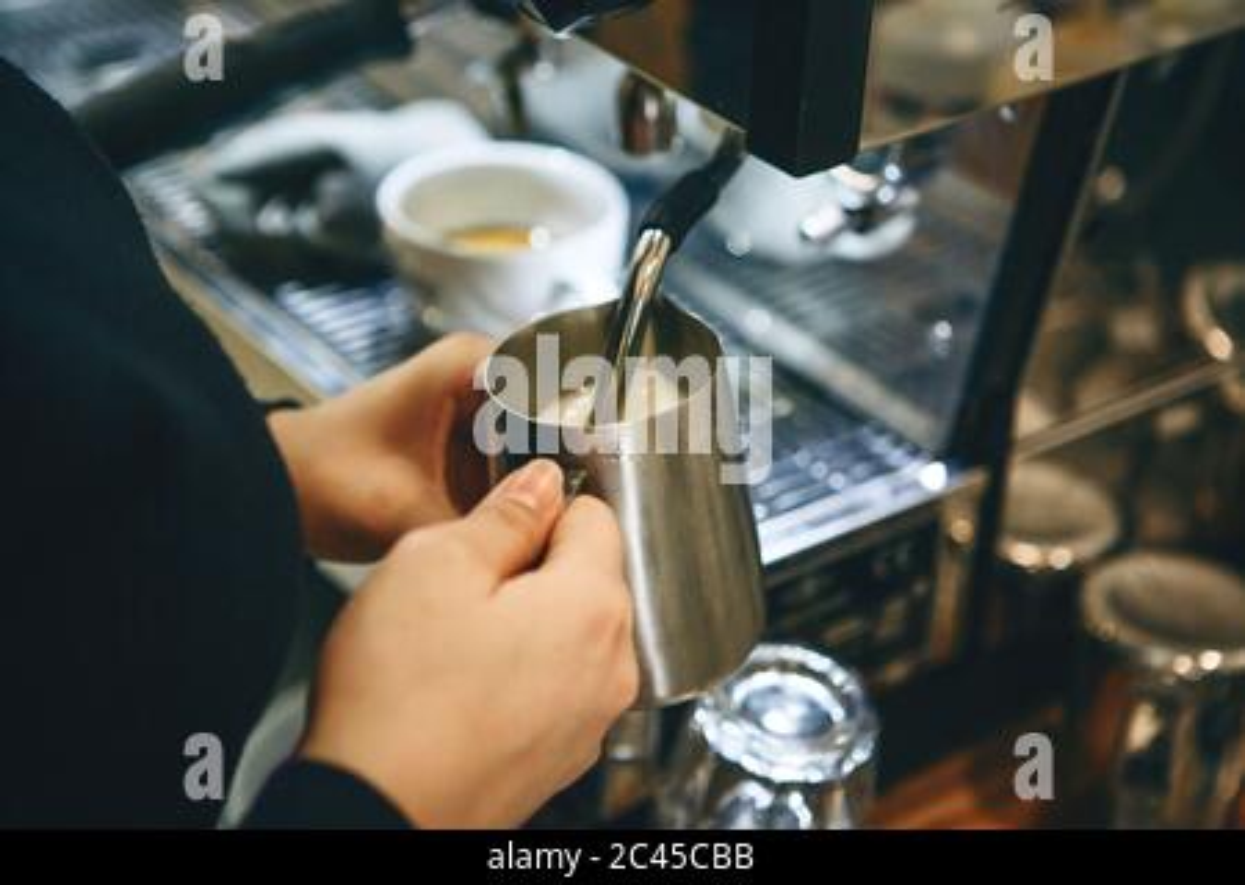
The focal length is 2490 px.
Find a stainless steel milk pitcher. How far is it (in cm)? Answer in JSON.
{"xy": [648, 488], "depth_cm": 72.2}
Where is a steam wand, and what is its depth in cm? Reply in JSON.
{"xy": [654, 264], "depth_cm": 73.0}
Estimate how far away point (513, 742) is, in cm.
70.0
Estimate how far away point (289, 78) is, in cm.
94.6
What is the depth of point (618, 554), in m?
0.72
